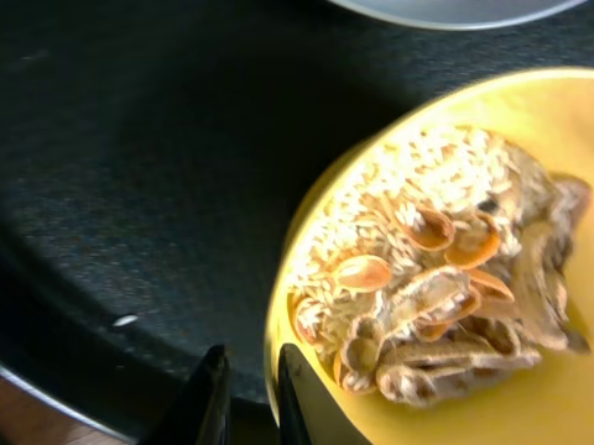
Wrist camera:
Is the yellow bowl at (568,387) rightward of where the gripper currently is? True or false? true
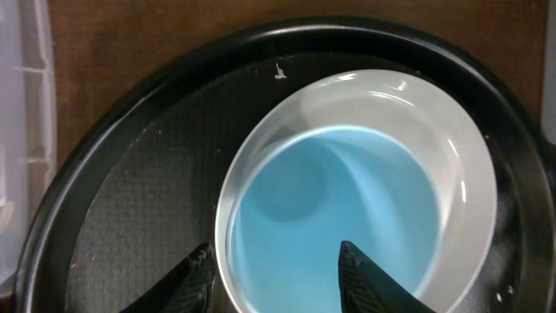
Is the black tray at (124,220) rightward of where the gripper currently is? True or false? false
